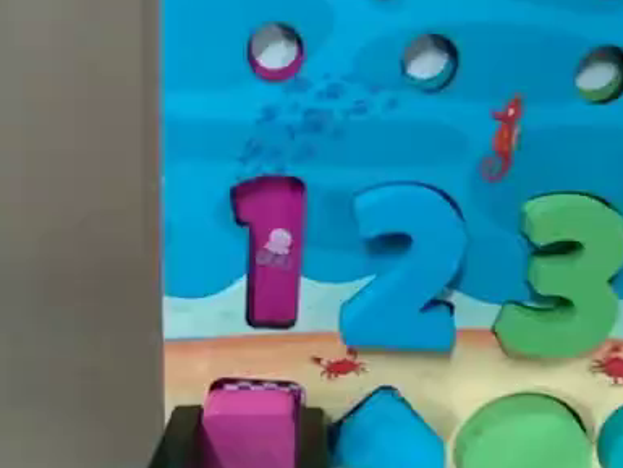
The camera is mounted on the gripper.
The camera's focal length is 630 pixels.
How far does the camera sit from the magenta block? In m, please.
0.143 m
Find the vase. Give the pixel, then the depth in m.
I don't see any vase in this image.
